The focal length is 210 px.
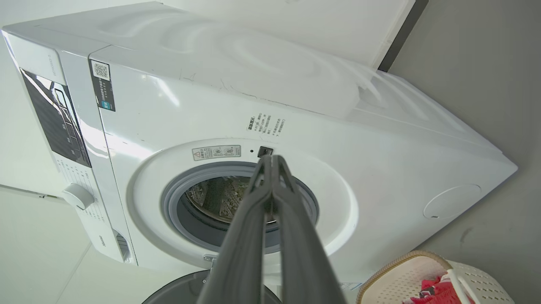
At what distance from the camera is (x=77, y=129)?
11.98 inches

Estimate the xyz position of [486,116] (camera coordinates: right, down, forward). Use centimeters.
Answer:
(49.6, -7.4, 45.2)

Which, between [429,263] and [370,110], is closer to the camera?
[370,110]

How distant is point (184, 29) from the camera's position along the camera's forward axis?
1.431ft

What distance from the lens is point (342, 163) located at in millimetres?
335

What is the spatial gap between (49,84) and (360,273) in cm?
81.5

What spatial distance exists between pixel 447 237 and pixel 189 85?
63.4 cm

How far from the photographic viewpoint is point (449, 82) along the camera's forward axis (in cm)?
56.0

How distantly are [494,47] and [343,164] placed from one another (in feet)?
1.646

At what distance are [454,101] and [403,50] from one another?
1.114 feet

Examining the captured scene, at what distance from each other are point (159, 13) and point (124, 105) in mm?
343

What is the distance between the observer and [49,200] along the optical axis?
121.7 cm

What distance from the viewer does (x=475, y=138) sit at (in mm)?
413

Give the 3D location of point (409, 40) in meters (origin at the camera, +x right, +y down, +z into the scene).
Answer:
(0.513, -0.397, 0.742)

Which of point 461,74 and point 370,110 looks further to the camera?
point 461,74

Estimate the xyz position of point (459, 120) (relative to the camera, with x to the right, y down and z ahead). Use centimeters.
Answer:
(47.2, -7.1, 50.0)

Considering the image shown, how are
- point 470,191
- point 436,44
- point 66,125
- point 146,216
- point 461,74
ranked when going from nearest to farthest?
point 66,125
point 470,191
point 146,216
point 461,74
point 436,44

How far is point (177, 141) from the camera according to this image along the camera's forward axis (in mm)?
309

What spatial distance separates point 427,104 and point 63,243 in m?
1.780

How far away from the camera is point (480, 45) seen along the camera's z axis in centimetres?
48.7

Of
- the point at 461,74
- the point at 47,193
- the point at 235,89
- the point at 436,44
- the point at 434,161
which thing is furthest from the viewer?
the point at 47,193

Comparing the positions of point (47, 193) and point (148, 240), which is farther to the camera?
point (47, 193)

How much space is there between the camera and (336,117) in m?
0.292
